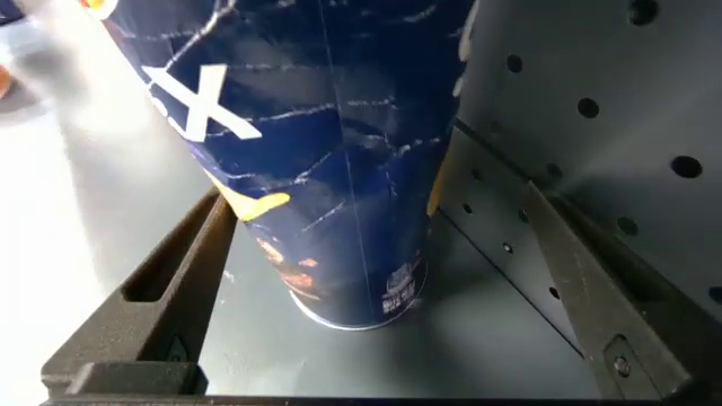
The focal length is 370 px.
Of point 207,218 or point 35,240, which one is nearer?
point 207,218

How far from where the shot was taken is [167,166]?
0.825 ft

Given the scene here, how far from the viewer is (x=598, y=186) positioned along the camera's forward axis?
0.373ft

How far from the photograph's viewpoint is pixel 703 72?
0.079 meters

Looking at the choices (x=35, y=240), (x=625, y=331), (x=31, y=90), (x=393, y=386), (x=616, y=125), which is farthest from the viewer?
(x=31, y=90)

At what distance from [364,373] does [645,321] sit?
12.2 cm

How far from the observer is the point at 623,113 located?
9.7cm

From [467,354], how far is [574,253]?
3.65 inches

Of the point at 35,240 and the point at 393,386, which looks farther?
the point at 35,240

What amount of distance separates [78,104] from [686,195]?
1.262 feet

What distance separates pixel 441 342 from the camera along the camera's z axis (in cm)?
17.1

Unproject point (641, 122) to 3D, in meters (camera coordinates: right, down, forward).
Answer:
(0.072, -0.021, 0.094)

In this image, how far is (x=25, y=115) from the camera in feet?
0.969

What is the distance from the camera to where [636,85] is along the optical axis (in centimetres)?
9.1

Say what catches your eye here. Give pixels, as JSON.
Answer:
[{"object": "can", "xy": [337, 169]}]

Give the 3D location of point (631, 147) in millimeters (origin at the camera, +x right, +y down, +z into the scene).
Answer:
(74, -15, 100)

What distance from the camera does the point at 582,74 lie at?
0.101 metres
